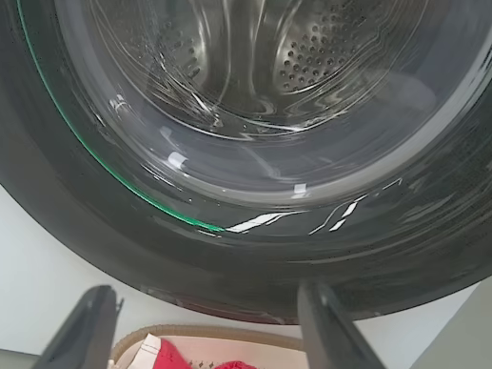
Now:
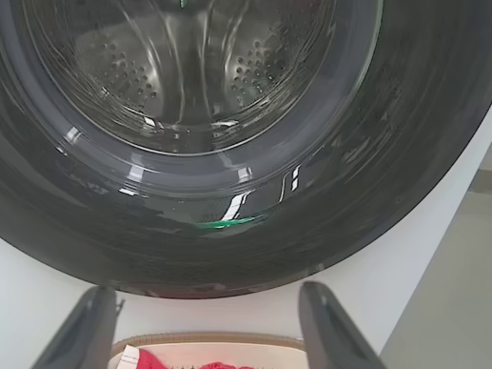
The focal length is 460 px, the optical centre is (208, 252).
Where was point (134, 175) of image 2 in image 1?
[181, 156]
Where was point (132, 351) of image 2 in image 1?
[153, 340]
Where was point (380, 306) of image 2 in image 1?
[416, 324]
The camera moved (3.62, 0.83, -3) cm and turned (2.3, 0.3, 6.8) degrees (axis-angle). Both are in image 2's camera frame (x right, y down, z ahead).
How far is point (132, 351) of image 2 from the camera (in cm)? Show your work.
Match in image 1: (153, 340)
Lens distortion: small
Corrected for the turn = (153, 340) rotated by (-2.3, -0.3, -6.8) degrees = (162, 365)
Parallax in x = 162 − 132 = 30 px
Pixels from centre = 162 − 208 = -46 px
Depth = (focal length × move right − pixels from centre × move ahead) / parallax = (460 × 3.62 − (-46) × (-3)) / 30 = (1665.2 − 138) / 30 = 1527.2 / 30 = 50.9 cm
